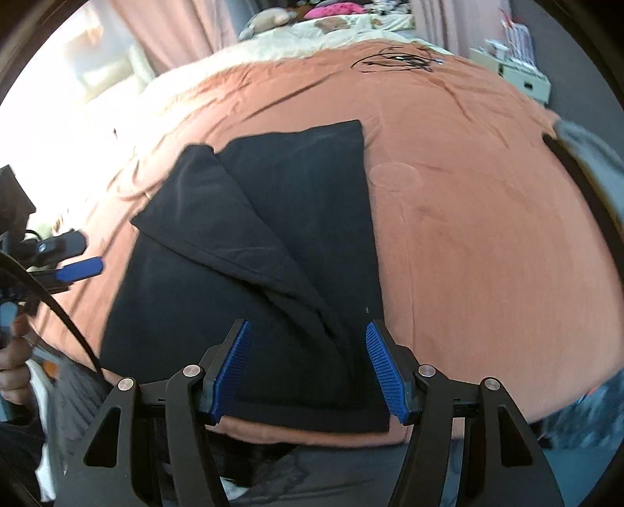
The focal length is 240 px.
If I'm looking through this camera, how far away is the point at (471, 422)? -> 5.8 cm.
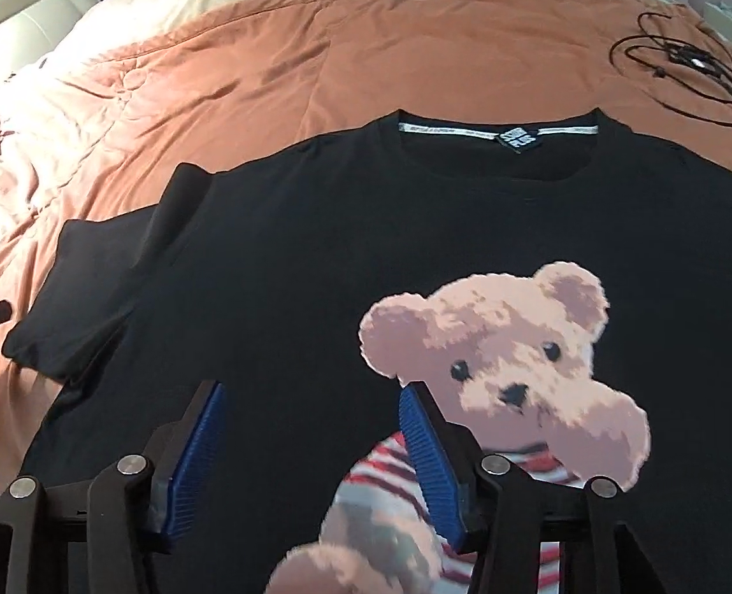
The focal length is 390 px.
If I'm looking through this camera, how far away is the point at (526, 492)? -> 7.3 cm.
